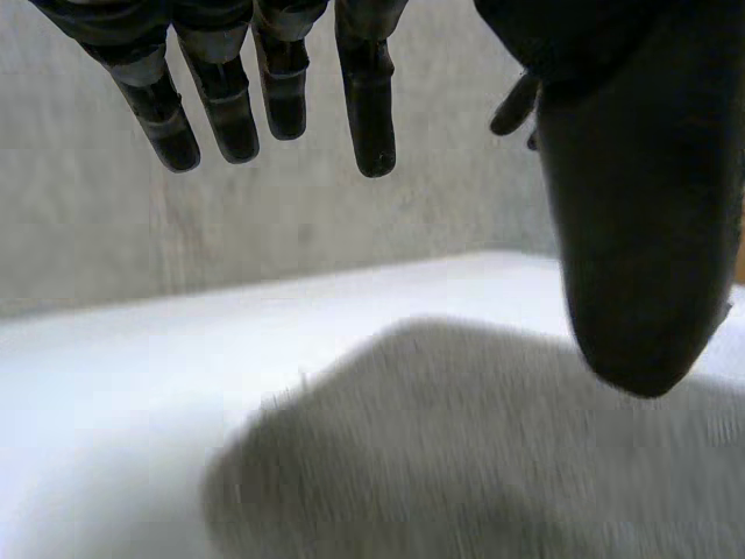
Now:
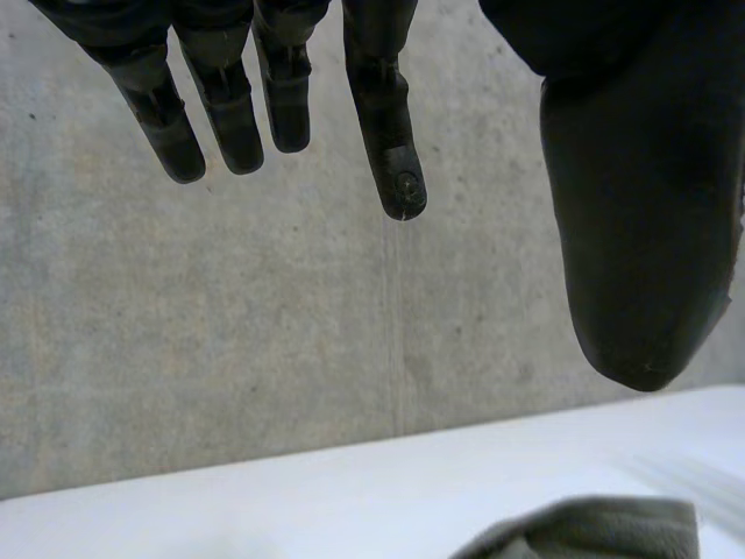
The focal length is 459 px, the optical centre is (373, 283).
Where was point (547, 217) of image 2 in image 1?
[326, 71]
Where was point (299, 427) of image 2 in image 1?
[33, 288]
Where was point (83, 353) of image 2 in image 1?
out of view
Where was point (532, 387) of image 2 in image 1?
[313, 247]
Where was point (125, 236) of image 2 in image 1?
out of view
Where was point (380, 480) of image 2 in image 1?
[129, 328]
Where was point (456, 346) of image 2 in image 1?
[229, 201]
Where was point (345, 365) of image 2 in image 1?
[91, 214]
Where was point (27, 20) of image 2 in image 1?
out of view
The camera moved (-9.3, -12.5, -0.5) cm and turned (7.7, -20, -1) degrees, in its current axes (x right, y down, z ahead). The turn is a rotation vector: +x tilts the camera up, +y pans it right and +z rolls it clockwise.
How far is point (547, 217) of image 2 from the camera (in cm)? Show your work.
Same point in image 1: (326, 71)
Lens distortion: small
Without the rotation = (326, 71) rotated by (-7.7, 20, 1) degrees = (490, 138)
Disparity in y = 138 - 217 = -79 px
Pixels from centre = 138 - 283 = -145 px
Depth = (focal length × move down - pixels from centre × move ahead) / disparity = (459 × (-12.5) - (-145) × (-0.5)) / (-79) = (-5737.5 - 72.5) / (-79) = -5810 / (-79) = 73.5 cm
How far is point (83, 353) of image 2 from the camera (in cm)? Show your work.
Same point in image 1: out of view, so can't triangulate
Depth by eye ≈ 58.0 cm
